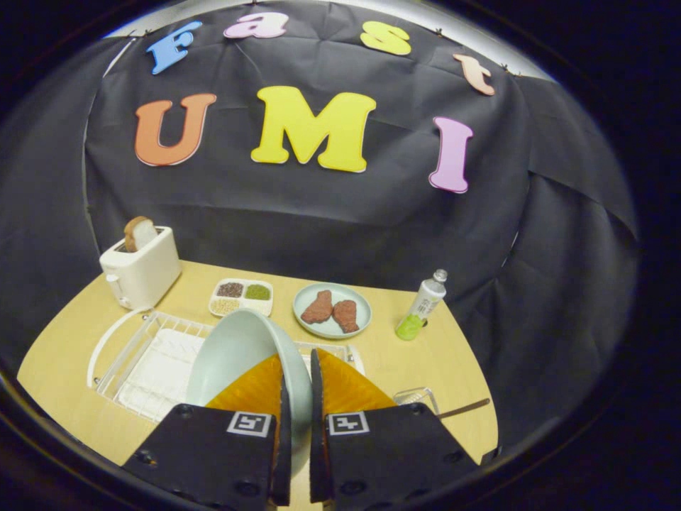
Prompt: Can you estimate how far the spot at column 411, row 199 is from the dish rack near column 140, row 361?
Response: 34 inches

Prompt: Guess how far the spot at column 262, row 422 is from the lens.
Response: 2 inches

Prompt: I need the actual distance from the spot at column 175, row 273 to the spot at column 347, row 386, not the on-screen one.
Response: 24 inches

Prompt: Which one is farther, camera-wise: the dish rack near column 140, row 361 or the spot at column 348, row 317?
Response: The spot at column 348, row 317

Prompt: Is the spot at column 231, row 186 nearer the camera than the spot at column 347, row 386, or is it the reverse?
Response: The spot at column 347, row 386

